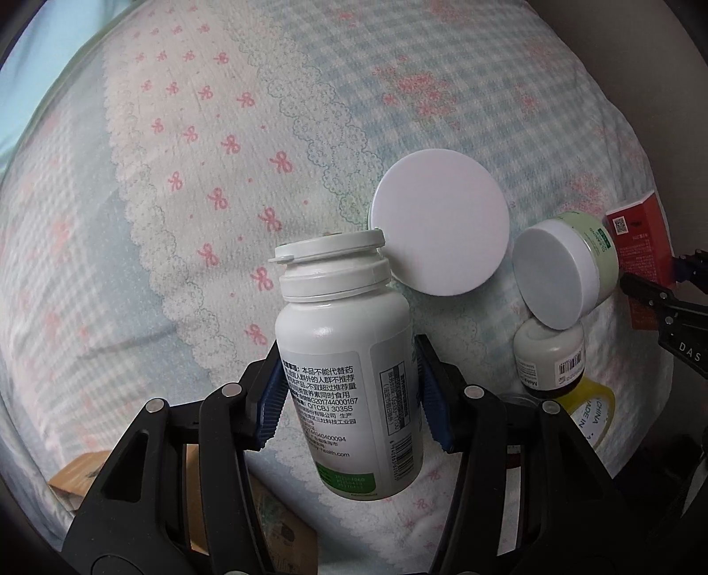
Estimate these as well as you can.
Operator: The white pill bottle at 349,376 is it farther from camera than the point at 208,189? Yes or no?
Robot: no
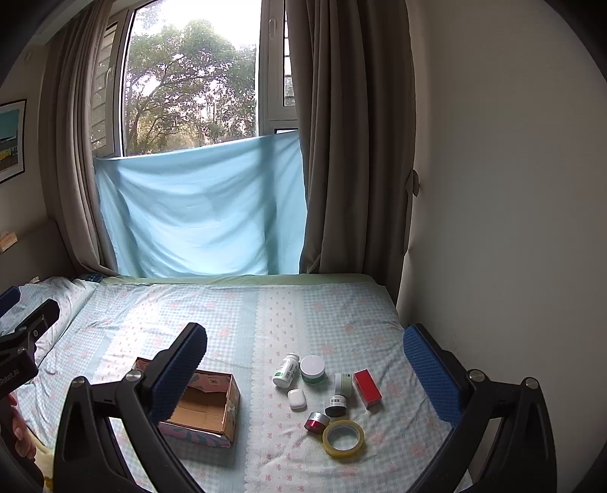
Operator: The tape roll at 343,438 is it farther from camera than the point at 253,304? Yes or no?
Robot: no
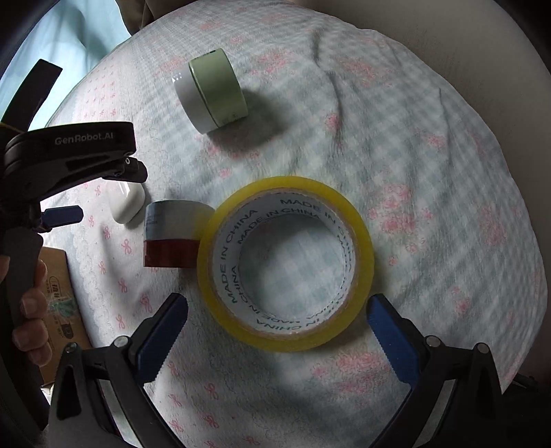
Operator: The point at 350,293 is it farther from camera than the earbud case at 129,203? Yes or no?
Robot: no
